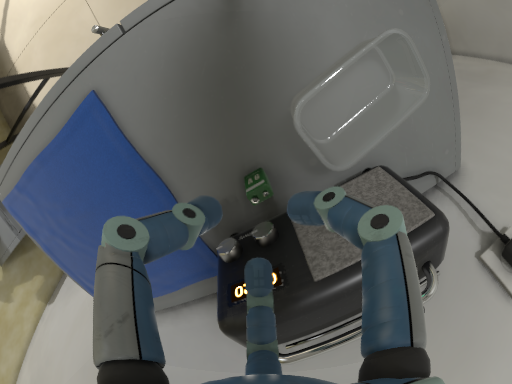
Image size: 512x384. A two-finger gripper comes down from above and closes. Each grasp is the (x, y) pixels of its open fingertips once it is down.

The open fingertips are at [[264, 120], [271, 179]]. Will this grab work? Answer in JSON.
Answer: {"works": false, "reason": "finger_hits_object"}

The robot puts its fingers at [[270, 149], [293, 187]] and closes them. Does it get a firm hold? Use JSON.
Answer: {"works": false, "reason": "misses"}

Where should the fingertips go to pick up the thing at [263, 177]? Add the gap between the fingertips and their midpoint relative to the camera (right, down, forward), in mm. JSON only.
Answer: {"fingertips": [[230, 184], [283, 182]], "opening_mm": 62, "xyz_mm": [1, -10, 268]}

